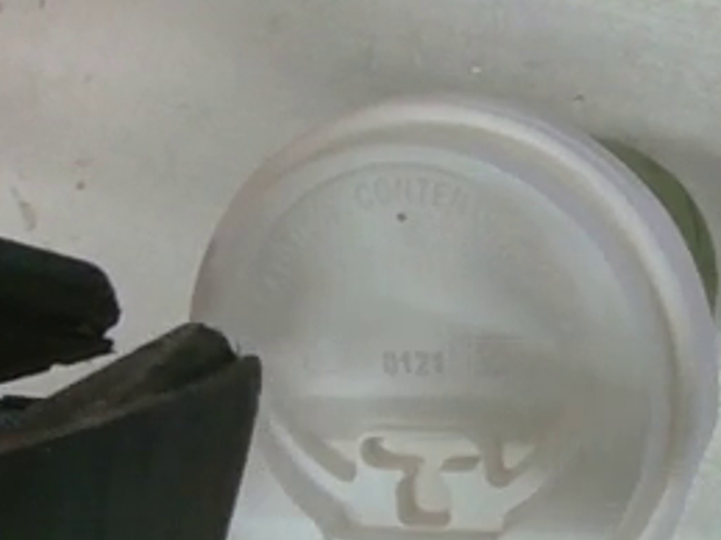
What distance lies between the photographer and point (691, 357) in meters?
0.18

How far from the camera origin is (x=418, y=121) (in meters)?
0.19

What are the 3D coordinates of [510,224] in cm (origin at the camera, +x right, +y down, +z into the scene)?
(2.3, -0.7, 18.2)

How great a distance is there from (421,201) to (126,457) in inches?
3.09

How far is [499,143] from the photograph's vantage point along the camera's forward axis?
7.28 inches

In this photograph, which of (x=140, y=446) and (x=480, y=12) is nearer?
(x=140, y=446)

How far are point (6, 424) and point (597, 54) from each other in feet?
0.67

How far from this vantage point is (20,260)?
6.79 inches

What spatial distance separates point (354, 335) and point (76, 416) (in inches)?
3.26

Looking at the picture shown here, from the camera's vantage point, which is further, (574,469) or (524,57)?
(524,57)

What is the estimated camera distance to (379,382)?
19.4 centimetres

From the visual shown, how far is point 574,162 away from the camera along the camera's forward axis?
0.598 feet

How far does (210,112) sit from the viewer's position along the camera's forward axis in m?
0.34

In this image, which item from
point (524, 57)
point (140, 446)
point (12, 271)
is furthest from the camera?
point (524, 57)

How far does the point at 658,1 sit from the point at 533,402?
13.4 centimetres

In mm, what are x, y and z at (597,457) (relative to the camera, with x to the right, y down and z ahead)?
(36, 28, 180)

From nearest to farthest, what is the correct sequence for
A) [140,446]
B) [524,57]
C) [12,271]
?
[140,446] → [12,271] → [524,57]

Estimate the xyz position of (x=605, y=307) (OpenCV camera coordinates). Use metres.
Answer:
(0.037, 0.006, 0.177)

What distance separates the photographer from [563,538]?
7.22 inches

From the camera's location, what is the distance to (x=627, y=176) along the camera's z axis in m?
0.19

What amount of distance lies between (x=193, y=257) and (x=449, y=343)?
6.64 inches

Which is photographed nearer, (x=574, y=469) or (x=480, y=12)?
(x=574, y=469)

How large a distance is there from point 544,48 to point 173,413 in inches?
7.24
